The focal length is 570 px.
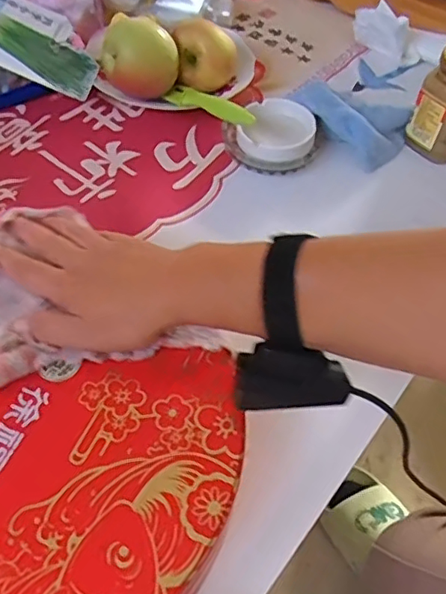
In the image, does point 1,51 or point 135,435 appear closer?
point 135,435

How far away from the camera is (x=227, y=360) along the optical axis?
0.389 m

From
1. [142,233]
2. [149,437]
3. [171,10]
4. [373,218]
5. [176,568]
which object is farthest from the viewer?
[171,10]

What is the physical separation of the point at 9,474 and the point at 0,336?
0.089m

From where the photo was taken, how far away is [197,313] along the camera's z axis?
34.1 centimetres

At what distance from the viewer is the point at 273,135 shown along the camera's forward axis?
619mm

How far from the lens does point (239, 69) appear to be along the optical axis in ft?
2.188

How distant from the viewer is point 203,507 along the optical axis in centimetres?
33.2

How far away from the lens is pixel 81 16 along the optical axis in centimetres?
66.7

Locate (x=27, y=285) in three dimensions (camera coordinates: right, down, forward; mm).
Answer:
(-138, -8, 405)

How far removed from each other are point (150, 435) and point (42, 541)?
8.1cm

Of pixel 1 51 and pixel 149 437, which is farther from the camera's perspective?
pixel 1 51

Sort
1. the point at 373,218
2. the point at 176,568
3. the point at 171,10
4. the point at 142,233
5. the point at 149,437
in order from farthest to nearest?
the point at 171,10 → the point at 373,218 → the point at 142,233 → the point at 149,437 → the point at 176,568

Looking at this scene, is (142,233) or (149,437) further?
(142,233)

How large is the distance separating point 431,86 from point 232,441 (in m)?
0.428

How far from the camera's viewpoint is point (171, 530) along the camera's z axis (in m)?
0.324

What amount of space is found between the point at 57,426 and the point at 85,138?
36.3 cm

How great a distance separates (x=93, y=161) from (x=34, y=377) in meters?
0.290

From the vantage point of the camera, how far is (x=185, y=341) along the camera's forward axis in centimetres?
38.4

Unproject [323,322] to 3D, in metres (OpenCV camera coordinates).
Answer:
(0.055, 0.014, 0.314)

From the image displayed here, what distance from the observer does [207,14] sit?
71.2 centimetres

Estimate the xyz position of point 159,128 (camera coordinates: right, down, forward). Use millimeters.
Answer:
(-71, -189, 630)

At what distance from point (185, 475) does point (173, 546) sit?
0.039 meters
